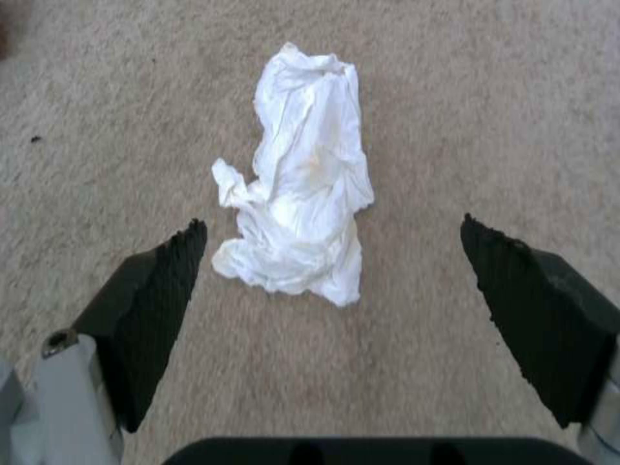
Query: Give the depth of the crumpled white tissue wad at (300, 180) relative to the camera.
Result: 6.6 inches
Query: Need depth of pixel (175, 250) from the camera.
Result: 3.9 inches
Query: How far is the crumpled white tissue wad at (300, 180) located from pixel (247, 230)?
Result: 1.6 inches
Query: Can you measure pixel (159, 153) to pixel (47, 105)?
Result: 4.2 inches
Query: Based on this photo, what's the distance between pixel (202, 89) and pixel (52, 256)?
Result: 5.1 inches
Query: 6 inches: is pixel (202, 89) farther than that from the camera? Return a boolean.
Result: True
